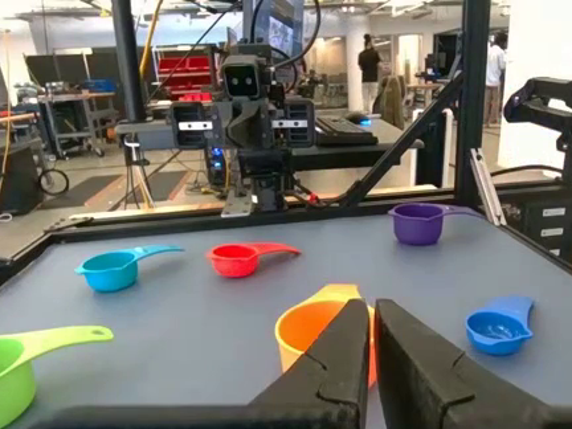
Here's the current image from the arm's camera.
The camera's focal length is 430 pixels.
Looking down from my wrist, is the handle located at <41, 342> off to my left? Yes
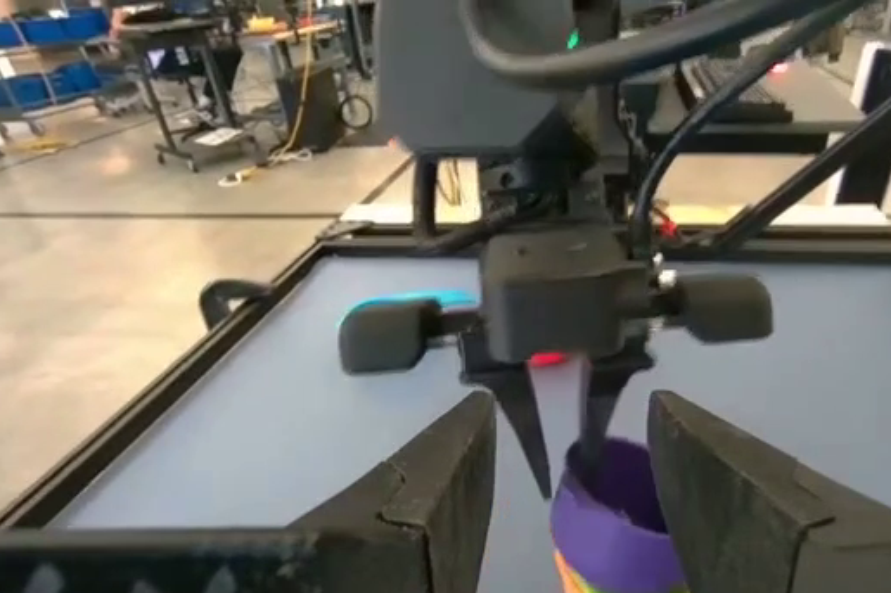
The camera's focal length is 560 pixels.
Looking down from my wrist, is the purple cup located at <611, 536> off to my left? No
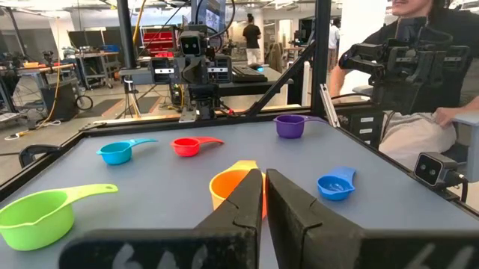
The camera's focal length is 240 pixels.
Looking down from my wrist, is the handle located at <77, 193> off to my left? Yes
